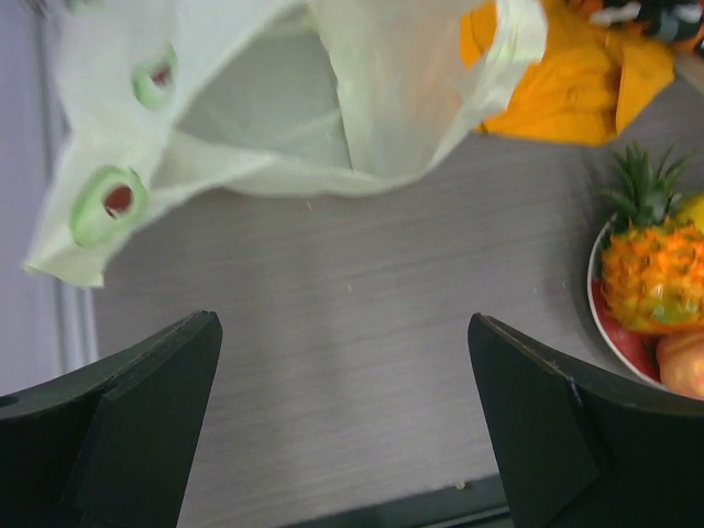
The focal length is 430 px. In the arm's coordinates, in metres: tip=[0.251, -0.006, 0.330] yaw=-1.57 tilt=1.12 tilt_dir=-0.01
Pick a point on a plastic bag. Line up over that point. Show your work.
Plastic bag: at (286, 99)
Going straight down, the gripper lands at: (338, 354)
Error right in the image ≈ -0.063 m
Error up in the image ≈ 0.291 m
Image right, in the arm's axes = (cos(yaw), sin(yaw)) = (cos(-1.57), sin(-1.57)) = (0.001, -1.000)
Image up, in the arm's axes = (-sin(yaw), cos(yaw)) = (1.000, 0.001)
Move = error right * image right + error up * image up = -0.063 * (0.001, -1.000) + 0.291 * (1.000, 0.001) = (0.291, 0.063) m
New position = tip + move = (0.251, -0.006) + (0.291, 0.063) = (0.542, 0.057) m
Length of the move = sqrt(0.291^2 + 0.063^2) = 0.298 m
Lined up before moving (within 0.02 m)? 0.298 >= 0.02, so no
